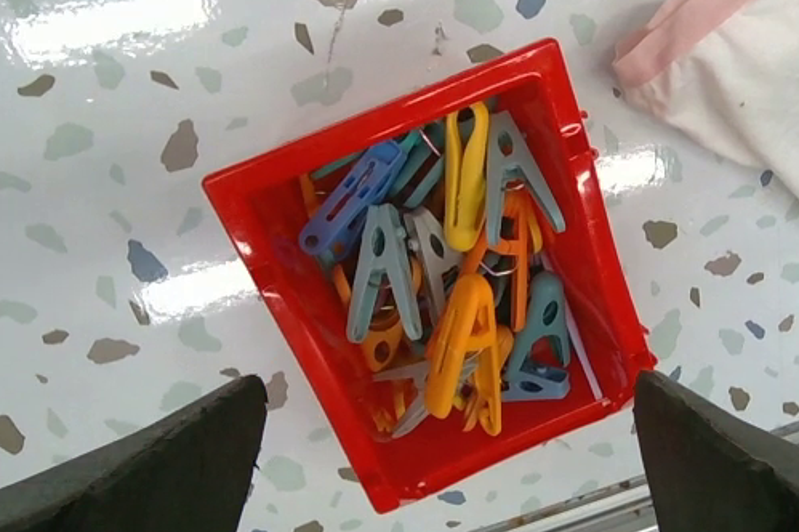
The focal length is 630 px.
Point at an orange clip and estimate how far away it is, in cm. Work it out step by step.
Pixel: (466, 329)
Edges: (429, 346), (497, 346)
Size in the image = 497 - 429 = 68 px
True size: about 2.7 cm
Depth = focal length * true size / size in the image = 630 * 2.7 / 68 = 25.0 cm
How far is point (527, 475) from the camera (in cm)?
34.7
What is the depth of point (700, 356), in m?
0.346
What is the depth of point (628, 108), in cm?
29.1
